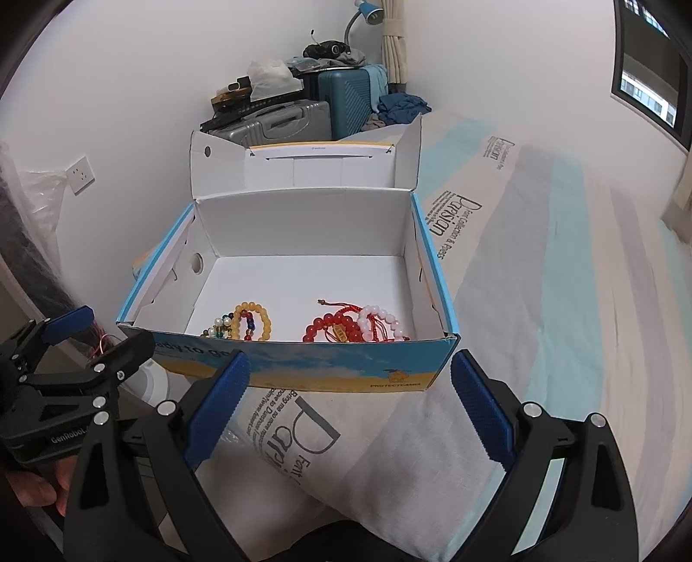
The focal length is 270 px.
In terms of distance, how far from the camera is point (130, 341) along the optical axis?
110mm

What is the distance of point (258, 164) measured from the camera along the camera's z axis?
0.546 metres

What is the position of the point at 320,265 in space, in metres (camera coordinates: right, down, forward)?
(-0.051, -0.027, 0.418)

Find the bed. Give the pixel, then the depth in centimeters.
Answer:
(540, 303), 36.4 centimeters

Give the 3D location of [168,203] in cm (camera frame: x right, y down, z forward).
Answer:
(-66.8, -28.4, 76.8)

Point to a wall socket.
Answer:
[80,174]

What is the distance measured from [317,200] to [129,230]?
791mm

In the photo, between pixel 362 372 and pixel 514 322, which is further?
pixel 514 322

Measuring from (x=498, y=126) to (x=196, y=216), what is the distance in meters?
1.228

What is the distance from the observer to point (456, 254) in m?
0.441

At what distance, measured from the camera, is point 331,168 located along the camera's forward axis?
0.554 m

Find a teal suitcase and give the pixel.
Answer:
(346, 102)

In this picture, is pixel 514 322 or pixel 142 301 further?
pixel 514 322

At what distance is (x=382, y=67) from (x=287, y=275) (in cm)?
110.8

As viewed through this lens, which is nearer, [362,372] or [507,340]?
[362,372]

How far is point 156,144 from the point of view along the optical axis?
622mm

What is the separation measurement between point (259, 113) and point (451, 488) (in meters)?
1.022

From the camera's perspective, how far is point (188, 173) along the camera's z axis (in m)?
0.781

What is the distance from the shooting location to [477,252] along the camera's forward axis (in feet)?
1.470

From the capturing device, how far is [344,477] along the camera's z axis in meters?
0.228

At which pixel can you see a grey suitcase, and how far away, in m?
[280, 118], 0.727 m

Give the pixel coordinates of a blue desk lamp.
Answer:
[368,15]
